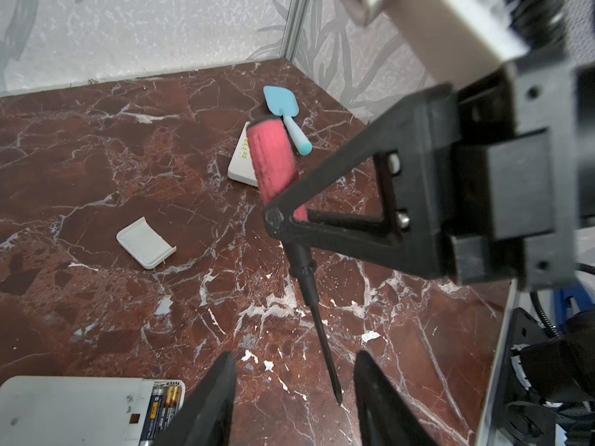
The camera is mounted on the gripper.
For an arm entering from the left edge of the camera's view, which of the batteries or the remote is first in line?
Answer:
the remote
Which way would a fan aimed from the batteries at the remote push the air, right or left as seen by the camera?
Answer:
left
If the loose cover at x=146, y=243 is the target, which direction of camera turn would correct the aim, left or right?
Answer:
left
